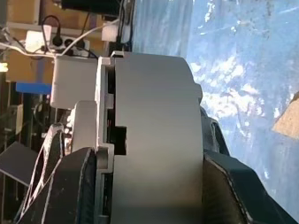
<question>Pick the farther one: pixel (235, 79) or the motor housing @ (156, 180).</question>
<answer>pixel (235, 79)</answer>
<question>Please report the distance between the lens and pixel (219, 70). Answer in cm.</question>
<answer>29.0</answer>
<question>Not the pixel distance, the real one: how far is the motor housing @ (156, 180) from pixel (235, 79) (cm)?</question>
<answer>18.4</answer>
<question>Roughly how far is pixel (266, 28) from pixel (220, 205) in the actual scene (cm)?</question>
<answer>17.2</answer>
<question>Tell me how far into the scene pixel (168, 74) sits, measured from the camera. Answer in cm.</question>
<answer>10.5</answer>
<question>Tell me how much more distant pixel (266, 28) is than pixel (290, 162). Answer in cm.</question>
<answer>4.1</answer>
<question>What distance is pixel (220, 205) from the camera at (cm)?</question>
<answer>7.9</answer>
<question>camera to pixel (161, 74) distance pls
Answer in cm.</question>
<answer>10.5</answer>
